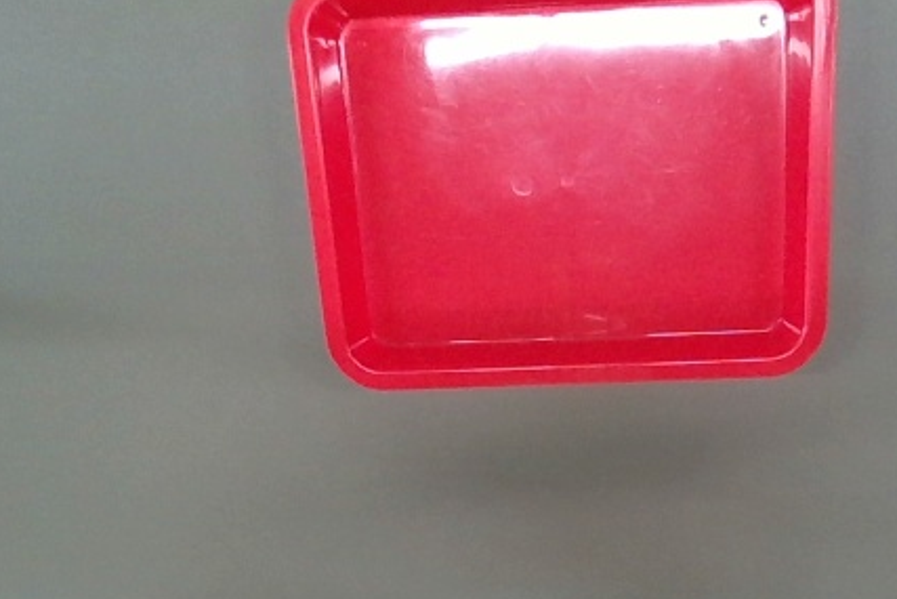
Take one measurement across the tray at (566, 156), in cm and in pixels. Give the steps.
True size ≈ 33.0 cm
Edges: (306, 180), (829, 157)
Apparent size = √((829 - 306)² + (180 - 157)²) = 524 px
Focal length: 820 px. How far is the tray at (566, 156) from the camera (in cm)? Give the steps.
Distance from the camera = focal length × true size / apparent size = 820 × 33.0 / 524 = 51.6 cm
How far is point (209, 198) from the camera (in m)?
0.557
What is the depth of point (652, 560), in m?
0.617
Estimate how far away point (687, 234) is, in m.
0.548
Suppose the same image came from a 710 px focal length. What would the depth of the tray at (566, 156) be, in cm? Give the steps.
Distance from the camera = focal length × true size / apparent size = 710 × 33.0 / 524 = 44.7 cm
